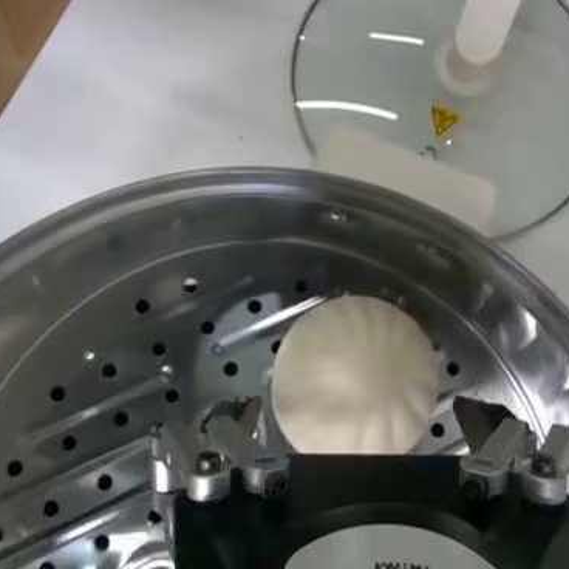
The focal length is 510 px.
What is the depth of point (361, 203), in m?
0.20
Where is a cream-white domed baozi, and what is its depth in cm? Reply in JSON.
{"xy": [354, 382], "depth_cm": 20.7}
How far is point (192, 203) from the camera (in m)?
0.19
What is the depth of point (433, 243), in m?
0.20
